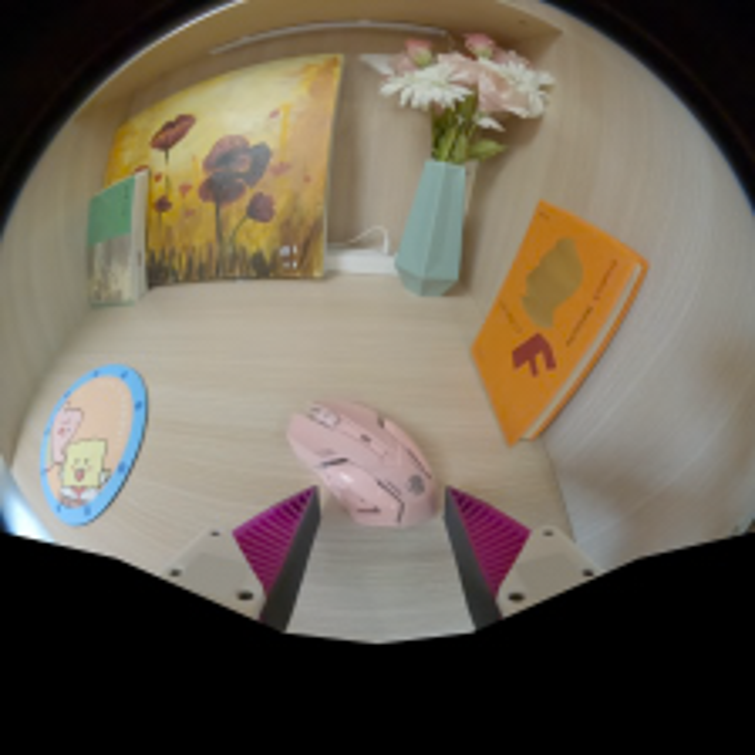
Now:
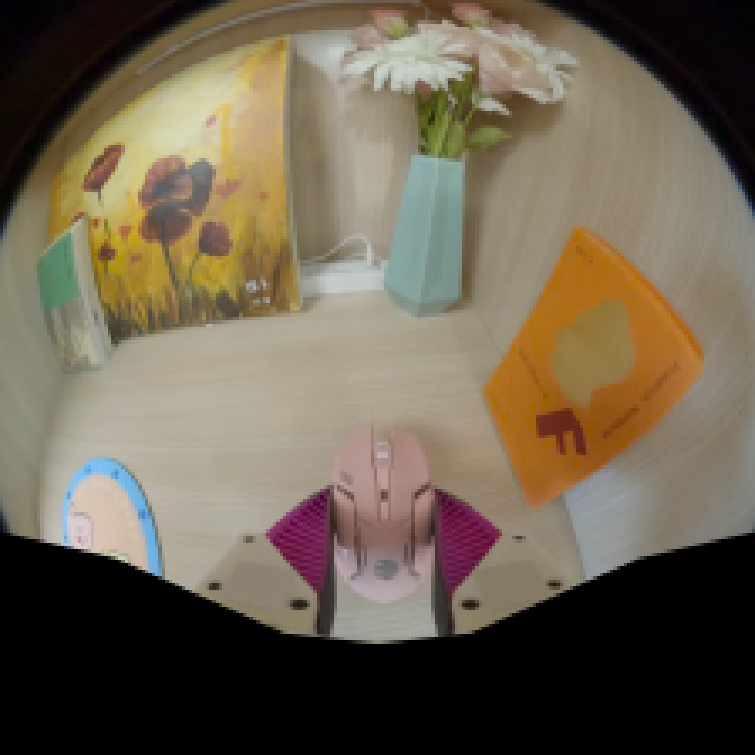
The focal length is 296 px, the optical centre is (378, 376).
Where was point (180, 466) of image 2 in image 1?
[190, 371]
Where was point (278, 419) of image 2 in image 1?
[287, 345]
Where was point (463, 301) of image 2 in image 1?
[462, 289]
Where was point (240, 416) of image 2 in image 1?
[256, 340]
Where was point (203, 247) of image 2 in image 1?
[250, 212]
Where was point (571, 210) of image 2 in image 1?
[544, 197]
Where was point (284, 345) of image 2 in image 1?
[303, 300]
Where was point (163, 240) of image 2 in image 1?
[217, 202]
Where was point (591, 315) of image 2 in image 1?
[549, 254]
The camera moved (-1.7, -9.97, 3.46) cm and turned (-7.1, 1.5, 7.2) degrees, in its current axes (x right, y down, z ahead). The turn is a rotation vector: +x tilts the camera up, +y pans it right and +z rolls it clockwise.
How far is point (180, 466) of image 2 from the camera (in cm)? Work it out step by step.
In image 1: (190, 371)
Lens distortion: too large to triangulate
Depth by eye ≈ 22.6 cm
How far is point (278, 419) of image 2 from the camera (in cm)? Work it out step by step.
In image 1: (287, 345)
Lens distortion: small
Without the rotation = (287, 345) rotated by (7.1, -1.5, -7.2) degrees = (271, 319)
Shift in y = 319 - 419 = -100 px
Pixels from centre = 319 - 376 = -57 px
Depth = (focal length · move down - pixels from centre · move ahead) / shift = (296 · (-9.97) - (-57) · 3.46) / (-100) = (-2951.12 - (-197.22)) / (-100) = -2753.9 / (-100) = 27.5 cm
